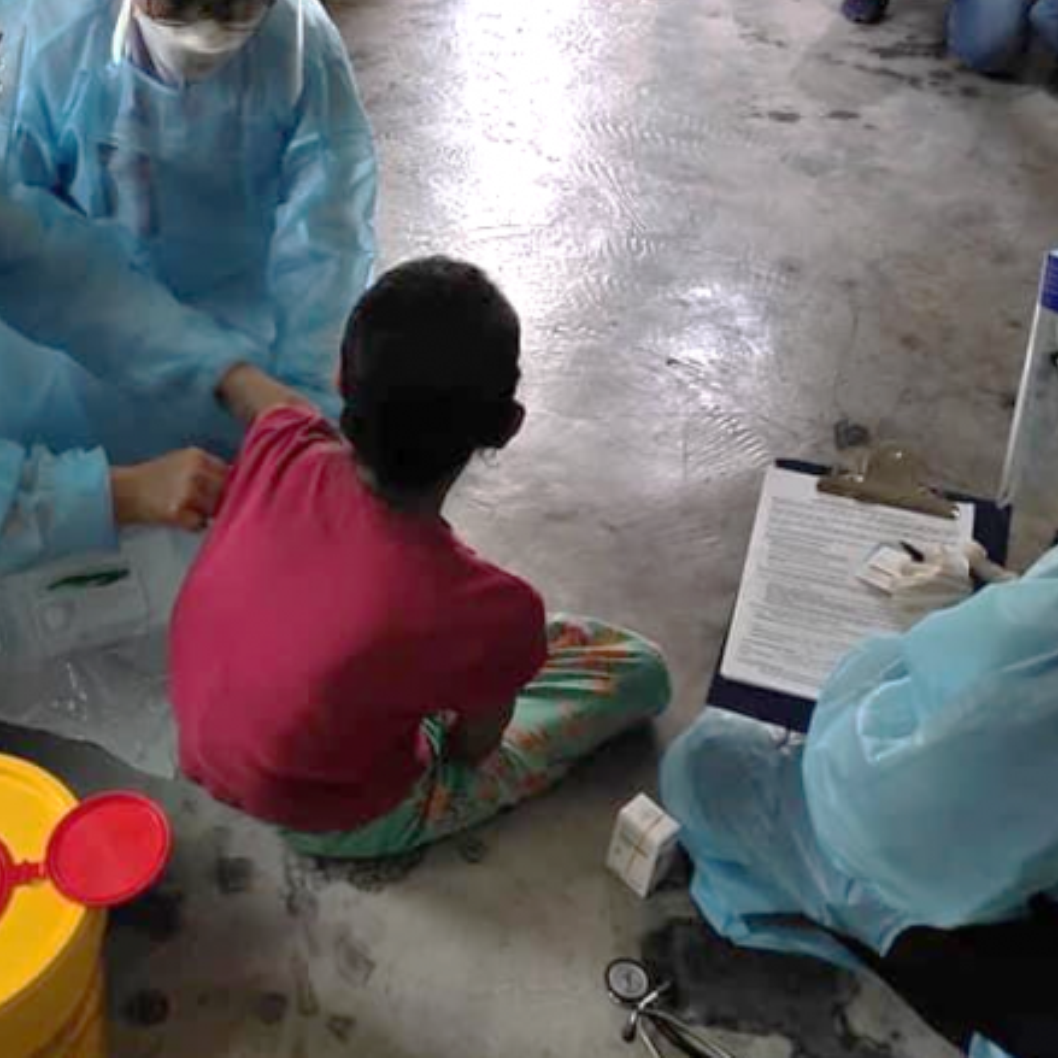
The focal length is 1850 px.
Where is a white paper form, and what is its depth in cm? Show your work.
Location: (818, 582)
Endpoints: (733, 680), (883, 507)
Span in pixels = √((883 − 733)² + (680 − 507)²) = 229 px
Real span ≈ 20.7 cm
Depth = focal length × real span / span in pixels = 1850 × 20.7 / 229 = 167.2 cm
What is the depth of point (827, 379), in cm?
213.9
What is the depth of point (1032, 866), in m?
1.257
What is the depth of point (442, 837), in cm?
158.0
